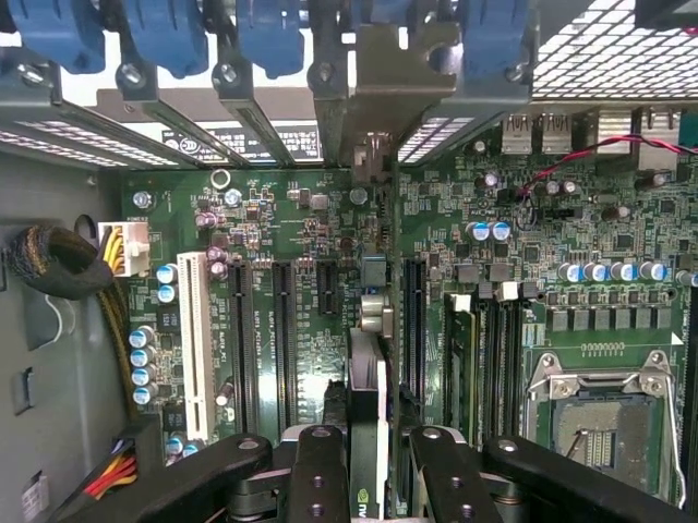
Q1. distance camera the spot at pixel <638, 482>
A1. approximately 21.8cm

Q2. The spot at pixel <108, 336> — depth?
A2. approximately 19.7cm

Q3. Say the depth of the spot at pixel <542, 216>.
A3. approximately 20.1cm

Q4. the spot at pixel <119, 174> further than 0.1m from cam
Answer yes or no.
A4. yes

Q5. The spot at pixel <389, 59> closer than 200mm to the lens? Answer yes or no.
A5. yes

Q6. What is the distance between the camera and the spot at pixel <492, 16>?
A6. approximately 7.7cm

